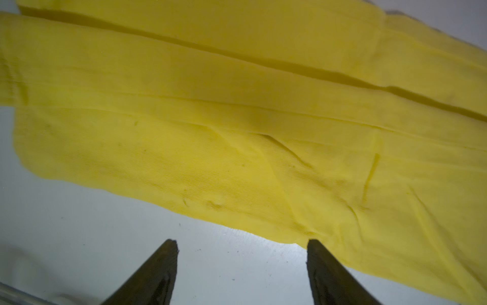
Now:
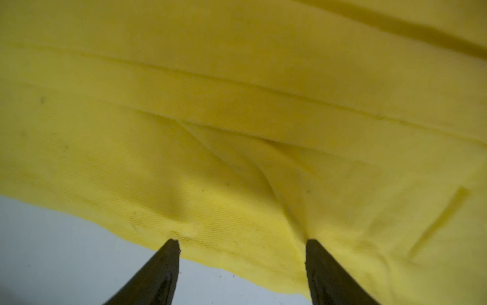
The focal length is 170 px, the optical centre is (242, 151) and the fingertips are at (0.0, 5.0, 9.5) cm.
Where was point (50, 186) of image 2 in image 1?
[131, 177]
